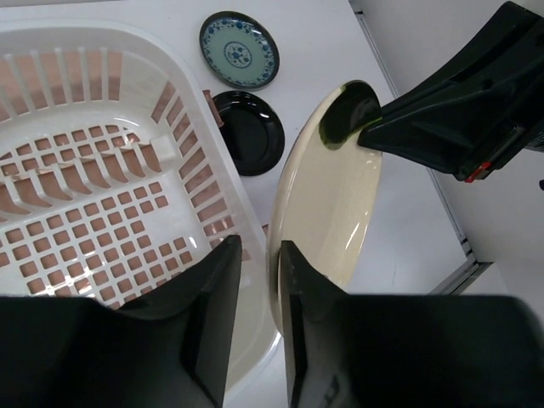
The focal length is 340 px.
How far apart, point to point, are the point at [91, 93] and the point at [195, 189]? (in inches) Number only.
7.1
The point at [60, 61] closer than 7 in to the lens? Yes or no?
no
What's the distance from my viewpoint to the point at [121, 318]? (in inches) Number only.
1.7
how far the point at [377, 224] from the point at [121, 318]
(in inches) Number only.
26.0
